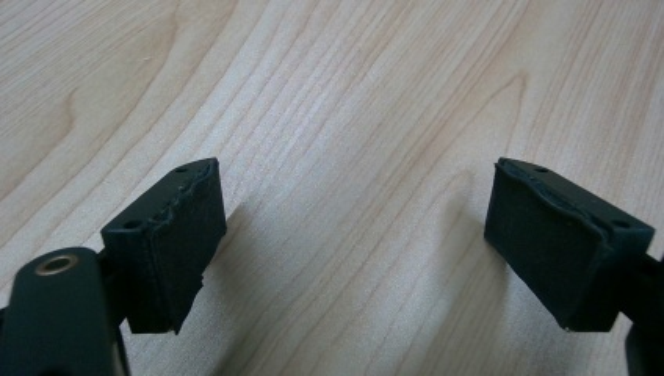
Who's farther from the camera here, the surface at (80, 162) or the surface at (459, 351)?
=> Looks like the surface at (80, 162).
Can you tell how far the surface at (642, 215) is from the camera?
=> I'd say 10.5 centimeters.
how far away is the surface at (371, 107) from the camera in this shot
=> Depth: 12.1 centimeters.
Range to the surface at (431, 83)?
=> It's roughly 12.5 centimeters from the lens.
